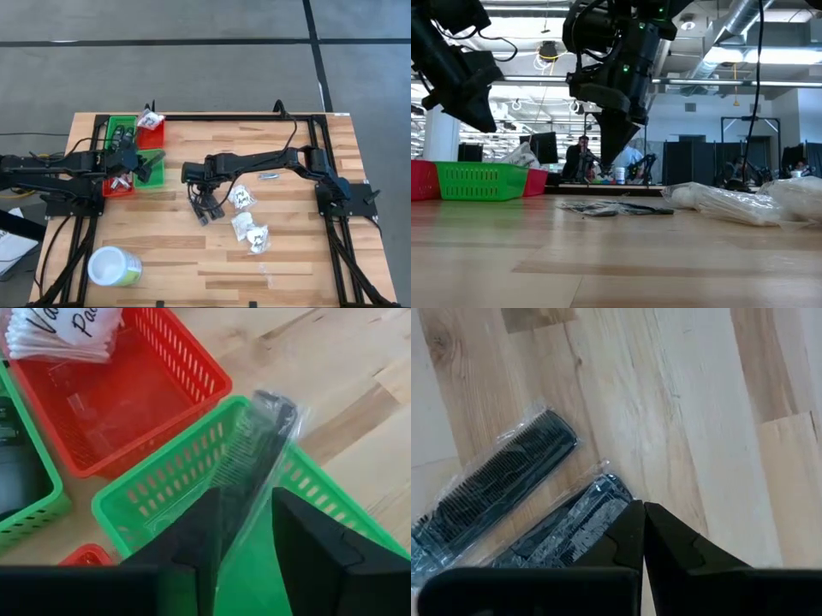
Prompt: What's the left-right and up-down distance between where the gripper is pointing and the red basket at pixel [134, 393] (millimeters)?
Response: It needs 86 millimetres to the left and 5 millimetres up.

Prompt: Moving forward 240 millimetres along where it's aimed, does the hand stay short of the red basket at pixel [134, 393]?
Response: no

